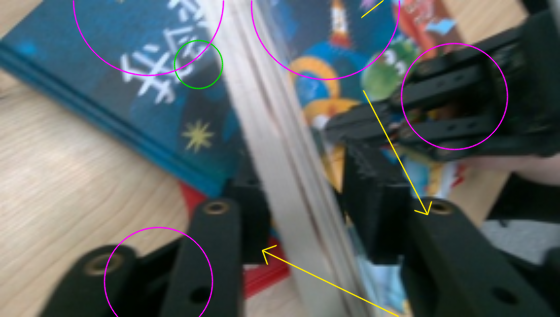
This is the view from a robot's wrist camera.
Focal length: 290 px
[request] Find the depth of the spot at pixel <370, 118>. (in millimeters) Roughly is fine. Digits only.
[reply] 175
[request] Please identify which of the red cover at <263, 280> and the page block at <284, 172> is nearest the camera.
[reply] page block
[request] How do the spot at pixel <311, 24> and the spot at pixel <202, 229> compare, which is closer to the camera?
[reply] spot at pixel <202, 229>
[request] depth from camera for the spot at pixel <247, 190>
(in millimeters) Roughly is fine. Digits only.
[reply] 78
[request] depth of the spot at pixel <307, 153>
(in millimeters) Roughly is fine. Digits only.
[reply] 87
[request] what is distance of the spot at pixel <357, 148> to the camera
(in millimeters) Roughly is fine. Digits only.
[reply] 98
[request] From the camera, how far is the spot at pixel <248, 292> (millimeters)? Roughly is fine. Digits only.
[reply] 184
